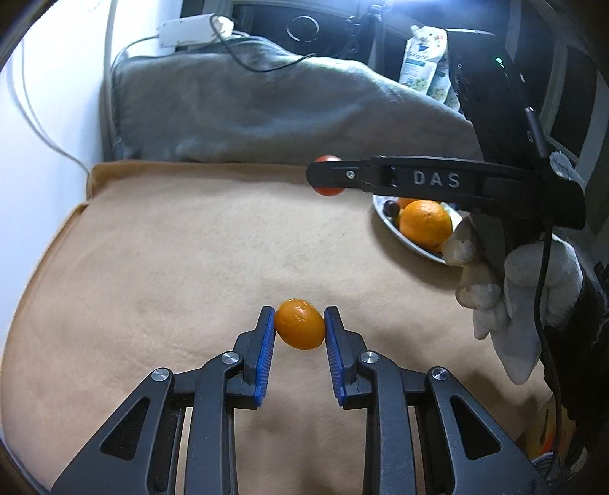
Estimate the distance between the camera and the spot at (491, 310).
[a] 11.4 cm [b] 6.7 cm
a
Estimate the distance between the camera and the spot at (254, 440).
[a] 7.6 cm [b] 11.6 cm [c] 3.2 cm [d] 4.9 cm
b
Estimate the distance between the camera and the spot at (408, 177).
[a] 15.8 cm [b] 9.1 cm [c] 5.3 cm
b
